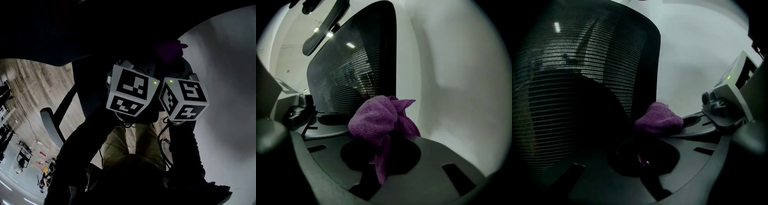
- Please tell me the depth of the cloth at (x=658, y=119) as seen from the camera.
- 99 mm
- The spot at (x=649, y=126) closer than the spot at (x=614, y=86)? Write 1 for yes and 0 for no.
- 1
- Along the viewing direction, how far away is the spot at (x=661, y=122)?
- 95 mm
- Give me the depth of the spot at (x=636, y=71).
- 143 mm
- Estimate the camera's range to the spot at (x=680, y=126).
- 88 mm
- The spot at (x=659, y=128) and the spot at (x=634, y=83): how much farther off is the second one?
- 50 mm
